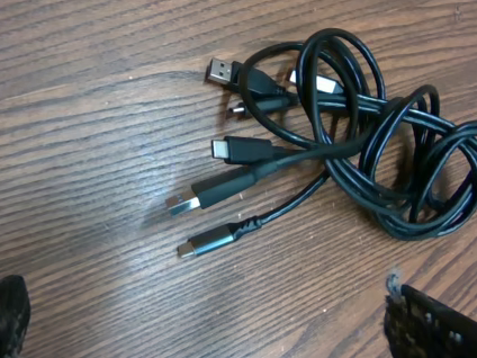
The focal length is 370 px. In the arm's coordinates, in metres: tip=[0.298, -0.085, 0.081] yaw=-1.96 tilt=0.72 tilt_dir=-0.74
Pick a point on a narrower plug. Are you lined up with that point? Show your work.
Narrower plug: at (226, 149)
Going straight down, the gripper lands at: (155, 274)
Error right in the picture ≈ 0.020 m
Error up in the picture ≈ 0.054 m
Picture right, in the arm's axes = (cos(yaw), sin(yaw)) = (cos(-1.96), sin(-1.96)) = (-0.379, -0.925)
Picture up, in the arm's axes = (-sin(yaw), cos(yaw)) = (0.925, -0.379)
Move = error right * picture right + error up * picture up = 0.020 * (-0.379, -0.925) + 0.054 * (0.925, -0.379) = (0.042, -0.039) m
Target = tip + move = (0.298, -0.085) + (0.042, -0.039) = (0.340, -0.124) m
Distance to move = sqrt(0.042^2 + (-0.039)^2) = 0.057 m
Lined up (within 0.02 m)? 0.057 >= 0.02, so no
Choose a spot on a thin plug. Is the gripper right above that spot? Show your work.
Thin plug: at (195, 248)
Going straight down, the gripper lands at: (155, 274)
Error right in the picture ≈ 0.018 m
Error up in the picture ≈ 0.013 m
Picture right, in the arm's axes = (cos(yaw), sin(yaw)) = (cos(-1.96), sin(-1.96)) = (-0.379, -0.925)
Picture up, in the arm's axes = (-sin(yaw), cos(yaw)) = (0.925, -0.379)
Move = error right * picture right + error up * picture up = 0.018 * (-0.379, -0.925) + 0.013 * (0.925, -0.379) = (0.005, -0.022) m
Target = tip + move = (0.298, -0.085) + (0.005, -0.022) = (0.303, -0.107) m
Distance to move = sqrt(0.005^2 + (-0.022)^2) = 0.023 m
Lined up (within 0.02 m)? 0.023 >= 0.02, so no
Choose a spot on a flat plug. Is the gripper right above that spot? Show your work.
Flat plug: at (183, 205)
Going straight down, the gripper lands at: (155, 274)
Error right in the picture ≈ 0.003 m
Error up in the picture ≈ 0.029 m
Picture right, in the arm's axes = (cos(yaw), sin(yaw)) = (cos(-1.96), sin(-1.96)) = (-0.379, -0.925)
Picture up, in the arm's axes = (-sin(yaw), cos(yaw)) = (0.925, -0.379)
Move = error right * picture right + error up * picture up = 0.003 * (-0.379, -0.925) + 0.029 * (0.925, -0.379) = (0.026, -0.014) m
Target = tip + move = (0.298, -0.085) + (0.026, -0.014) = (0.324, -0.099) m
Distance to move = sqrt(0.026^2 + (-0.014)^2) = 0.030 m
Lined up (within 0.02 m)? 0.030 >= 0.02, so no
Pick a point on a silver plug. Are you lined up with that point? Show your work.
Silver plug: at (219, 71)
Going straight down, the gripper lands at: (155, 274)
Error right in the picture ≈ 0.030 m
Error up in the picture ≈ 0.109 m
Picture right, in the arm's axes = (cos(yaw), sin(yaw)) = (cos(-1.96), sin(-1.96)) = (-0.379, -0.925)
Picture up, in the arm's axes = (-sin(yaw), cos(yaw)) = (0.925, -0.379)
Move = error right * picture right + error up * picture up = 0.030 * (-0.379, -0.925) + 0.109 * (0.925, -0.379) = (0.089, -0.069) m
Target = tip + move = (0.298, -0.085) + (0.089, -0.069) = (0.387, -0.154) m
Distance to move = sqrt(0.089^2 + (-0.069)^2) = 0.113 m
Lined up (within 0.02 m)? 0.113 >= 0.02, so no
